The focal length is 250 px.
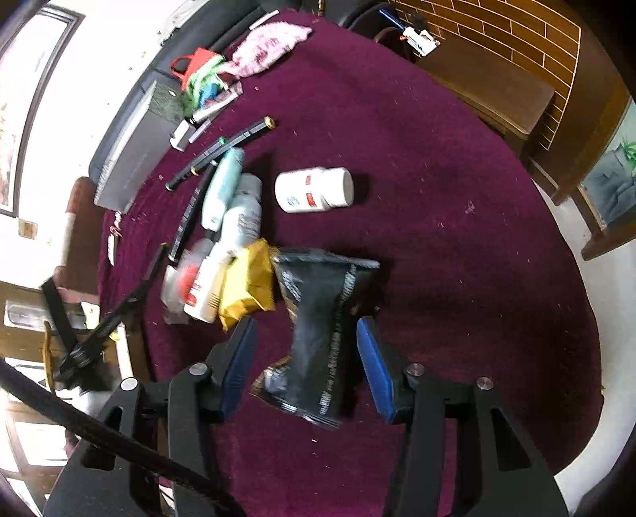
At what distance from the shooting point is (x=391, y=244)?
0.564 ft

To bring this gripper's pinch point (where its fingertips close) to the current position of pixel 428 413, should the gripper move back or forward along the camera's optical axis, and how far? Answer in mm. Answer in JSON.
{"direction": "back", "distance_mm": 76}

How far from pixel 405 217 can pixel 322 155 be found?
0.335 feet

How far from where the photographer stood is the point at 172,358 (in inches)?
11.52

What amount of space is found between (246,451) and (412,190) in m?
0.304

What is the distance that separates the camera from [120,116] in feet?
3.193

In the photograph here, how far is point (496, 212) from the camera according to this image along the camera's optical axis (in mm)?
130

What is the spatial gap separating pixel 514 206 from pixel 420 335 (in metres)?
0.116

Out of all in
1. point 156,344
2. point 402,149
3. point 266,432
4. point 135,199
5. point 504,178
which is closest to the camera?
point 504,178

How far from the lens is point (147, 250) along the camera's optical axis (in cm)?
38.3

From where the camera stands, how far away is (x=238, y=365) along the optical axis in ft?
0.278

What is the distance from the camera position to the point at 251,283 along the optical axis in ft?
0.630

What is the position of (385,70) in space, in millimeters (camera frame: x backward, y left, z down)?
(-187, -82, -199)

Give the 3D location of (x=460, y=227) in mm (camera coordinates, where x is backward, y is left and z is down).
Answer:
(-145, -106, -23)

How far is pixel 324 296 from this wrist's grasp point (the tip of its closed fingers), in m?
0.031

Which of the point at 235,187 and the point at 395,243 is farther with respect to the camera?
the point at 235,187

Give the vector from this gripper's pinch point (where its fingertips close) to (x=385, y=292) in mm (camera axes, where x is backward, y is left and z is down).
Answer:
(-40, -55, -14)

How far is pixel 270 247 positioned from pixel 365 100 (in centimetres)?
17.3

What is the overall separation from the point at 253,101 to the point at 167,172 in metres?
0.228

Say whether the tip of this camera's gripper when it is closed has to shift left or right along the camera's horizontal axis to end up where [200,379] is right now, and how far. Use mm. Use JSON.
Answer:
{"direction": "left", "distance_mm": 36}

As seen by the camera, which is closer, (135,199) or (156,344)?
(156,344)

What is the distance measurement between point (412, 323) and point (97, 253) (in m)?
1.869

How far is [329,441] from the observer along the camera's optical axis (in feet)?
0.544

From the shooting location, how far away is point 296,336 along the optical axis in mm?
158

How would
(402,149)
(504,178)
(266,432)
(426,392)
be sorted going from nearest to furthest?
(426,392) < (504,178) < (402,149) < (266,432)

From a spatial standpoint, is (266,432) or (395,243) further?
(266,432)

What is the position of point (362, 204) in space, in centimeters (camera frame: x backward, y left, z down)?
(-18.8, -4.4, -4.5)
